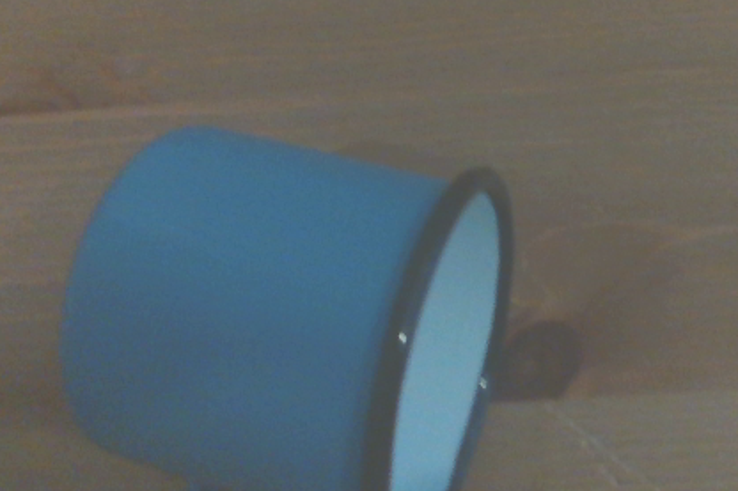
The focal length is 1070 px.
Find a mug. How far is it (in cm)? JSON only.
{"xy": [249, 325], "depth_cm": 22.2}
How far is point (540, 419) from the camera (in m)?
0.288
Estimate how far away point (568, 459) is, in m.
0.284
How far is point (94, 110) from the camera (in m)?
0.324
